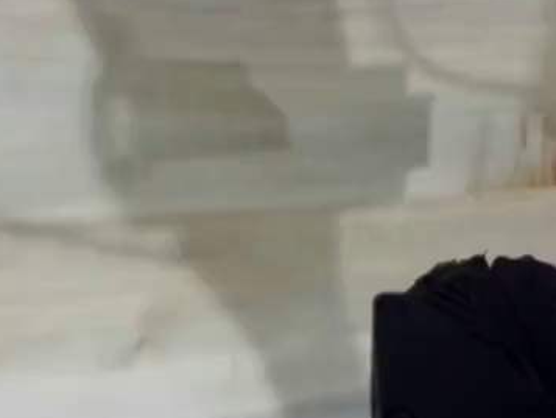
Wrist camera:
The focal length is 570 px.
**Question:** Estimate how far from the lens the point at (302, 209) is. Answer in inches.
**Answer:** Around 11.3 inches

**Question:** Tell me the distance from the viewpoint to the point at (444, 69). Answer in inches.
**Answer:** Around 10.6 inches

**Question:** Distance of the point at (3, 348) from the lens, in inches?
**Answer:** Around 11.3 inches

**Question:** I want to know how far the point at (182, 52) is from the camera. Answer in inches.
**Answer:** Around 9.5 inches

